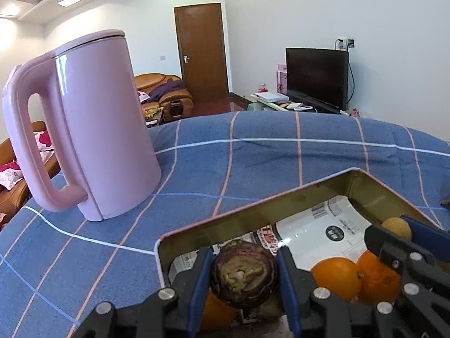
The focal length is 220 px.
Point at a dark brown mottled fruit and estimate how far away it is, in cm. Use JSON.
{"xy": [243, 278], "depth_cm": 9.8}
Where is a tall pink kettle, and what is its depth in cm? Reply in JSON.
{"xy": [83, 82], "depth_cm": 14.2}
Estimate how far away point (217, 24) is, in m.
3.01
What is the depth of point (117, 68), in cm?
16.7
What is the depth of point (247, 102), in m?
3.28
